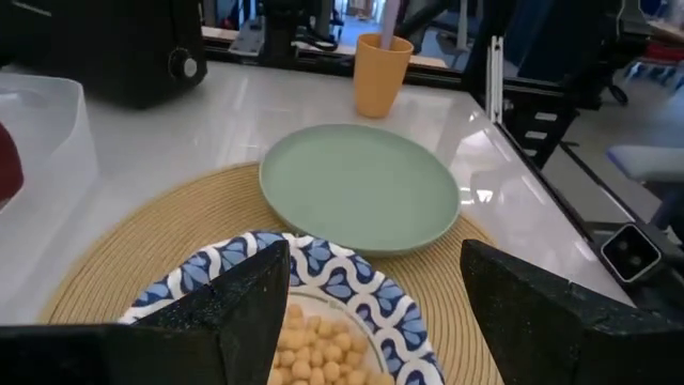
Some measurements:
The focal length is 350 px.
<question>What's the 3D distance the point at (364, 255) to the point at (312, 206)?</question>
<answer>It's about 0.083 meters.</answer>
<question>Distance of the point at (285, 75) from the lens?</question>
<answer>Around 0.597 meters.</answer>
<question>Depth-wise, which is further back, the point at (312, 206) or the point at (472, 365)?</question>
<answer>The point at (312, 206) is the more distant one.</answer>
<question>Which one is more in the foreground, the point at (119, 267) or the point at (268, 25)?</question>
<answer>The point at (119, 267) is the nearer one.</answer>
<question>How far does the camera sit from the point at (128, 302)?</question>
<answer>About 0.243 meters.</answer>
